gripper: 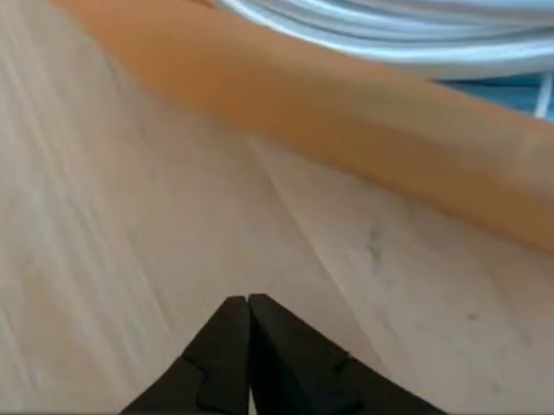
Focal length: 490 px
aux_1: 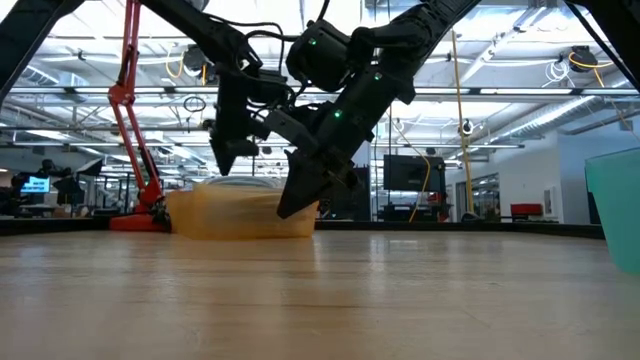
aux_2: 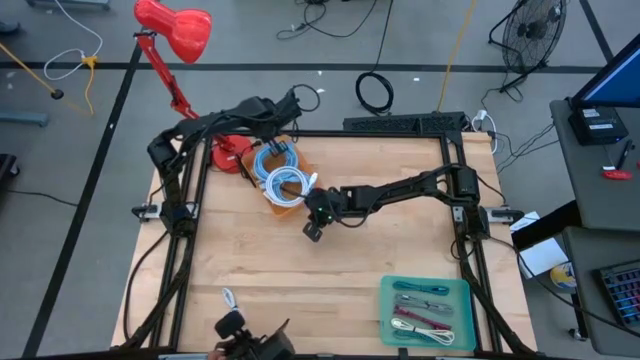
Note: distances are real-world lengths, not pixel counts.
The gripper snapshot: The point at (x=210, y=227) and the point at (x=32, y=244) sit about 57 millimeters from each other.
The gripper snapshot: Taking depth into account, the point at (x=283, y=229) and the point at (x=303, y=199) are 10 millimeters apart.
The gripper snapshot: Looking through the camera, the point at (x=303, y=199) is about 142 millimeters away.
